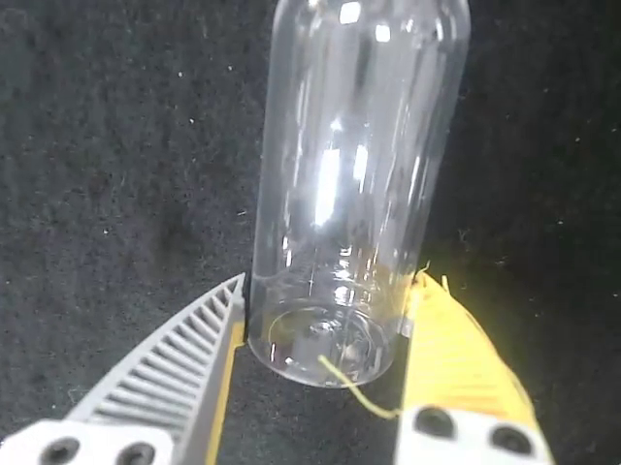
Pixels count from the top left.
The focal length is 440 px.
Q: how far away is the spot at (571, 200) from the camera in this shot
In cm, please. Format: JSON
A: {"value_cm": 13}
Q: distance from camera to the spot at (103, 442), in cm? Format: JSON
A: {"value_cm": 7}
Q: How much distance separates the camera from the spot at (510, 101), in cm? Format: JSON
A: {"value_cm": 12}
